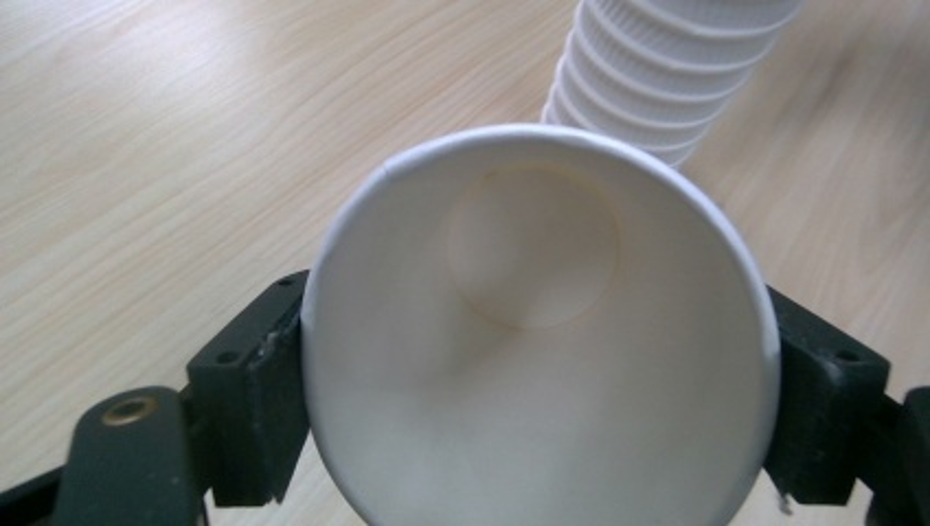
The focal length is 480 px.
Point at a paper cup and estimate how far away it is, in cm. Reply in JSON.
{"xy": [472, 415], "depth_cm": 10.4}
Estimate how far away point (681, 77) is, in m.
0.179
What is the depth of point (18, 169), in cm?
22.8
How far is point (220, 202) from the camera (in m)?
0.232
